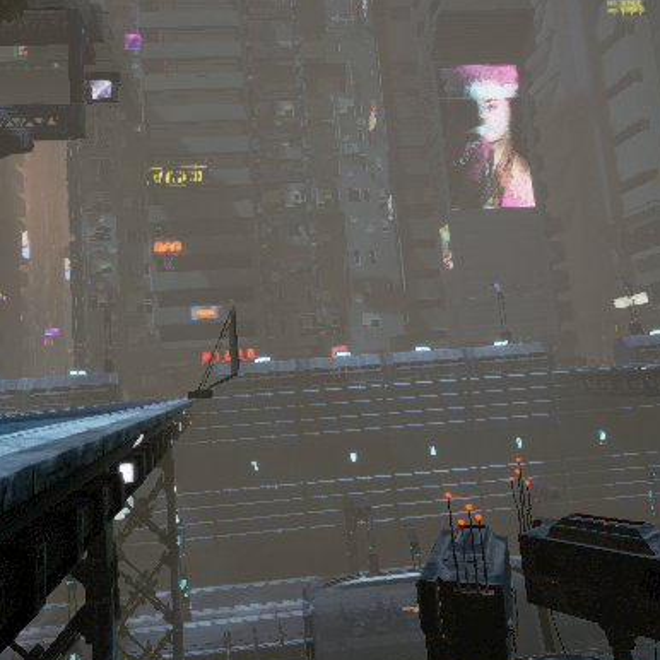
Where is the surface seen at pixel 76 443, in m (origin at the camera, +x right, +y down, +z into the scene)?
(-1.30, 0.58, 2.64)

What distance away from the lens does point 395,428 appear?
37894 millimetres

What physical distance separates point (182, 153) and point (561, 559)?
147 feet

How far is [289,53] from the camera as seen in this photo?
50.8m

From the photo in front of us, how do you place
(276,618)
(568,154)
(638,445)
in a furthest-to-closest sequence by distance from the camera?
(568,154) → (638,445) → (276,618)

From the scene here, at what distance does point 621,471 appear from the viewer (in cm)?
4085

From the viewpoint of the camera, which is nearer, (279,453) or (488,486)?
(279,453)

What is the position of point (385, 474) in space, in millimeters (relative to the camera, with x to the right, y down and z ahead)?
(3513, 9712, 37769)

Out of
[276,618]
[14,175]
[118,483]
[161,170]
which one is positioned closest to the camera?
[118,483]

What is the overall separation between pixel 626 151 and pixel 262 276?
163 ft

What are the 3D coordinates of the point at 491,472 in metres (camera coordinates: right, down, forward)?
(10.65, 9.64, 38.91)

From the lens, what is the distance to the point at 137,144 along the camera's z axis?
48.8 meters

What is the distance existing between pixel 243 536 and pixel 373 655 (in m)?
15.5

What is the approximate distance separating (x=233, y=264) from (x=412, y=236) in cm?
1857

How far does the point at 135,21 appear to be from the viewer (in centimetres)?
5021

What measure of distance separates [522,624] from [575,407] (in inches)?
884

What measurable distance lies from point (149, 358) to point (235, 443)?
15.9m

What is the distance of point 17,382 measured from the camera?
1333 inches

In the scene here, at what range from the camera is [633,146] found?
69411mm

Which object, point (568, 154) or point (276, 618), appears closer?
point (276, 618)

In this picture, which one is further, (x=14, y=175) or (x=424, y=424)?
(x=14, y=175)

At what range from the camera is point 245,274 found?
46.6m

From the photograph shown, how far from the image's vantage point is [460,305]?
51903 millimetres
